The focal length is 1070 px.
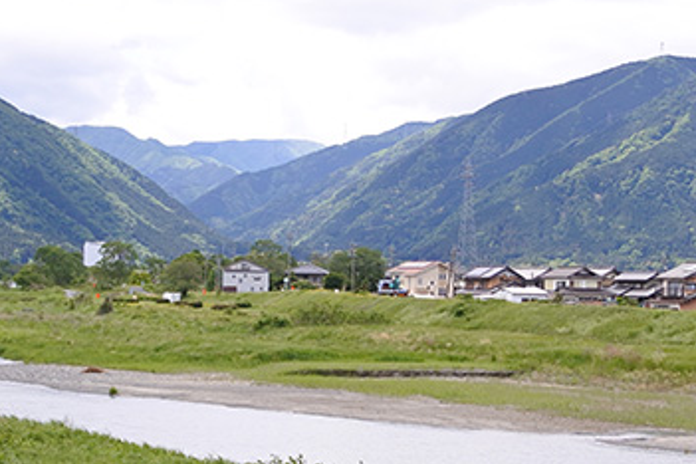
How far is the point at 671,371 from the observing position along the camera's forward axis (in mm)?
47964

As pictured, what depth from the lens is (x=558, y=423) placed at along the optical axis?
35100 millimetres

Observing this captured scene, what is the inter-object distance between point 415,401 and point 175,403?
9.16 metres

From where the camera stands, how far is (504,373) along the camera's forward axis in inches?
2036

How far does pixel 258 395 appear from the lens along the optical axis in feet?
142

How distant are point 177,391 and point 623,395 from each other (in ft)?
60.9

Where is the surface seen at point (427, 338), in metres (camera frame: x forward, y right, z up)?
(65.76, 4.94, -6.62)

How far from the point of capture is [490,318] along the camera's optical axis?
260 ft

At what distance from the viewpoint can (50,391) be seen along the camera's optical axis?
44.2m

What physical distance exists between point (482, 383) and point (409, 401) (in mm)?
7396

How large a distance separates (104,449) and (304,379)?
29842 millimetres

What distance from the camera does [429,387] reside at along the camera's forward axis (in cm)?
4523

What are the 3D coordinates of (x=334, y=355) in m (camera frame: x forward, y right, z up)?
(60.64, -0.78, -7.11)

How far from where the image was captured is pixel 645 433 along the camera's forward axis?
33029 millimetres

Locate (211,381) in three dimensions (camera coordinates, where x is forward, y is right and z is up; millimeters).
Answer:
(49387, -6323, -6971)

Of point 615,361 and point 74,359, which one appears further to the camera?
point 74,359

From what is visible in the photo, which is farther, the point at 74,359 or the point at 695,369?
the point at 74,359

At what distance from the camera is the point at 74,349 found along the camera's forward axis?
6349 centimetres

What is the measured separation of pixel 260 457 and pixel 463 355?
1371 inches

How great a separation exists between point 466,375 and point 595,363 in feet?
21.1
